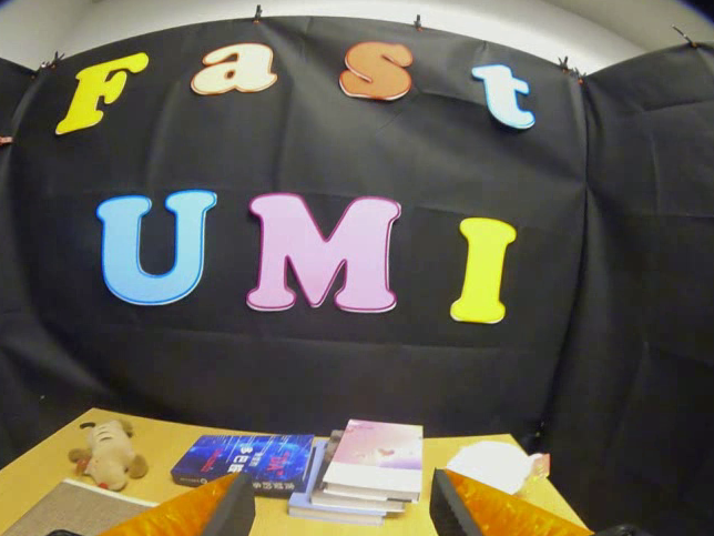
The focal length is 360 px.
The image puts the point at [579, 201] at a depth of 97 cm.
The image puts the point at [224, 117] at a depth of 84 cm.
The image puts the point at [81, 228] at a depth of 79 cm.
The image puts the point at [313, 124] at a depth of 87 cm.
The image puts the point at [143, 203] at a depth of 81 cm.
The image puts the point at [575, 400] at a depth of 89 cm.
